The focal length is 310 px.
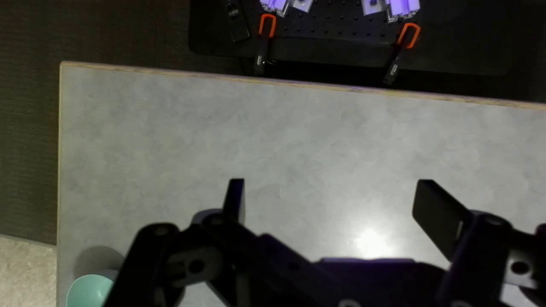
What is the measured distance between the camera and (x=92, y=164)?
682 millimetres

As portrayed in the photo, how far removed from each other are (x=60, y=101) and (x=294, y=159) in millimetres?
518

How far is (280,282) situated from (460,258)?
5.2 cm

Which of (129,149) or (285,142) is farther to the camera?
(129,149)

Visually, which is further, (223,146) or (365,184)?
(223,146)

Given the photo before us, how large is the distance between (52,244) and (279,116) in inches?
64.46

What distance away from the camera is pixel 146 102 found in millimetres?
641

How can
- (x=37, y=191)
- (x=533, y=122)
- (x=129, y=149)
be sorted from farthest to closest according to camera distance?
1. (x=37, y=191)
2. (x=129, y=149)
3. (x=533, y=122)

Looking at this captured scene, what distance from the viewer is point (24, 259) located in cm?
167.1

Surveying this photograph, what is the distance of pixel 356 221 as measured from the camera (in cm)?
59.9

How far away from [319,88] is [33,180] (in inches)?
65.60

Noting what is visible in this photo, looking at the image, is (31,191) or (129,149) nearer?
(129,149)

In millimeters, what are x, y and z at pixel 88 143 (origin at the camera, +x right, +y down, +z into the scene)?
(-400, -26, 677)

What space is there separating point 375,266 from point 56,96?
1790mm

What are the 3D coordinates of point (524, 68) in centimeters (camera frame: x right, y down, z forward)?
(89.0, -30.7, 111.5)

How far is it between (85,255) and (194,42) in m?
0.54

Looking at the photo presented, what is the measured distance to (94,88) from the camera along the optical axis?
0.66m

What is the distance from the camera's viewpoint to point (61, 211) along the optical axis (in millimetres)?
710

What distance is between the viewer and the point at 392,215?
58.7 centimetres

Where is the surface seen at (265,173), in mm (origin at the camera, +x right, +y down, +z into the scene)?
(-18, 36, 618)

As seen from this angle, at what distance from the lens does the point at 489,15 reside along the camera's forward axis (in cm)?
58.3

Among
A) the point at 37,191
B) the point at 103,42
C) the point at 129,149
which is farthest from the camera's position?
the point at 37,191

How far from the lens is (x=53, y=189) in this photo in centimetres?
157.6
